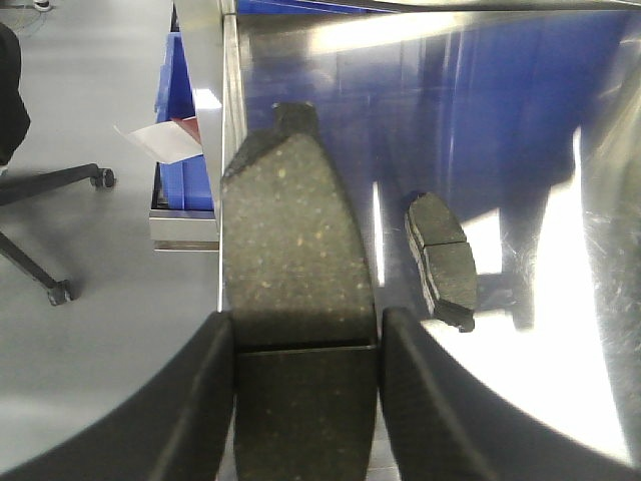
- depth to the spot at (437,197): 383 millimetres.
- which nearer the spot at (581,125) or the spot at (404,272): The spot at (404,272).
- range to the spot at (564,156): 430 millimetres.
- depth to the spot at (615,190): 408 millimetres.
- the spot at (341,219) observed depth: 112 millimetres.
